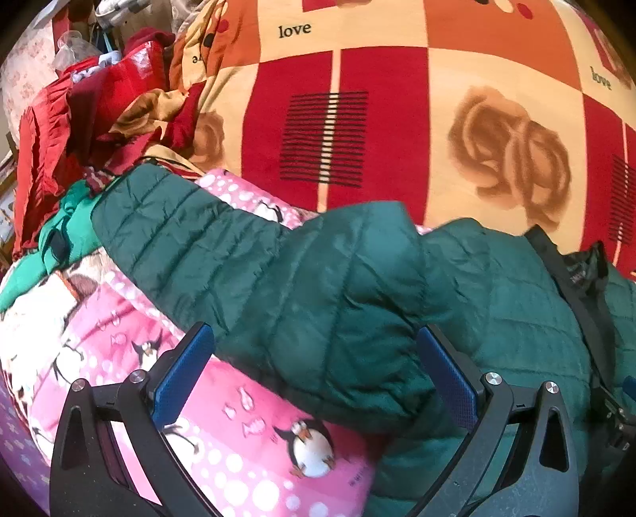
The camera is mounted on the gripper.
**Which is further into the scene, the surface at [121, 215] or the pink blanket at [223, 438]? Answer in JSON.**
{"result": "surface at [121, 215]"}

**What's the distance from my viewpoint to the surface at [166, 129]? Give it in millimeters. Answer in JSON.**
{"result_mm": 336}

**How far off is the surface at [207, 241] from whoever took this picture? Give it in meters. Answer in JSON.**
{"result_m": 0.245}

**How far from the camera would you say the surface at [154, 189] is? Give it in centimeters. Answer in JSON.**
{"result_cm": 24.6}

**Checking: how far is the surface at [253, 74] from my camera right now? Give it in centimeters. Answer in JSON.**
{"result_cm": 31.0}

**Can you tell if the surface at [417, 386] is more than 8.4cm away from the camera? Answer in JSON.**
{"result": true}

